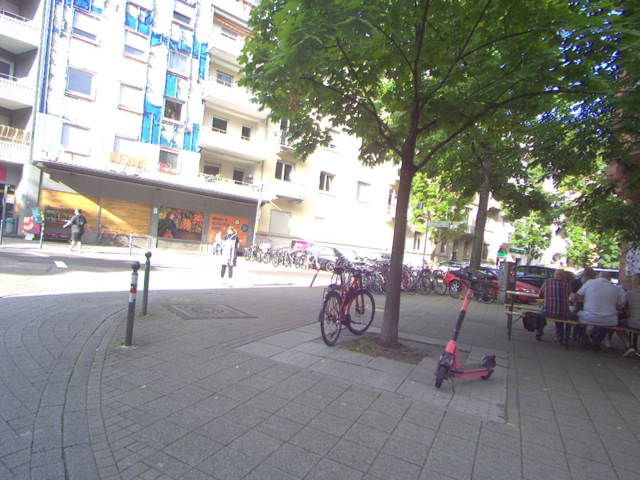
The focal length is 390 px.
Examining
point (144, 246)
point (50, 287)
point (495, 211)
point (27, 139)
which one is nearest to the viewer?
point (50, 287)

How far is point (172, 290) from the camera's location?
9070 millimetres

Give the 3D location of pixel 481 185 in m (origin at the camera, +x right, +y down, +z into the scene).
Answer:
(7.49, -2.43, 18.76)

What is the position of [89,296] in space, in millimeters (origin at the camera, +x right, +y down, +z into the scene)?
(-4272, 1008, 7154)

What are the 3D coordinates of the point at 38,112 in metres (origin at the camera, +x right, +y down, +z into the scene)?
(-13.62, -5.91, 18.79)

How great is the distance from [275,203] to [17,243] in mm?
15172

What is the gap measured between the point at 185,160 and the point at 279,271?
9888 millimetres

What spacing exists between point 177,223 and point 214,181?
3.24 meters

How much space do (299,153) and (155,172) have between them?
1857 centimetres

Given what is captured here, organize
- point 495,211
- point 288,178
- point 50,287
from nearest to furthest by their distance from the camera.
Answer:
point 50,287 < point 288,178 < point 495,211

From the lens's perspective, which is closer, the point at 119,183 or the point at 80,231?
the point at 80,231

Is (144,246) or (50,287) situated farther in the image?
(144,246)

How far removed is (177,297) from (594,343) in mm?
7712

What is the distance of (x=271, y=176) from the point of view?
2727 cm

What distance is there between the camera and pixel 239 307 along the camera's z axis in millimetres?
7632

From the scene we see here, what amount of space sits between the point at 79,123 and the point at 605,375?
904 inches

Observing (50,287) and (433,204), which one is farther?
(433,204)

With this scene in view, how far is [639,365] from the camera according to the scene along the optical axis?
19.8 ft

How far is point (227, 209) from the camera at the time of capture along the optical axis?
82.7ft

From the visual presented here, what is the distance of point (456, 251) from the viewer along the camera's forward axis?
42.8 m

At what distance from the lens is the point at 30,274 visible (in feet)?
29.2

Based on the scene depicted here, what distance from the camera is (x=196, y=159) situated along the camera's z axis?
78.4 ft

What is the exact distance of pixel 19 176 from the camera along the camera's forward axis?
19234mm
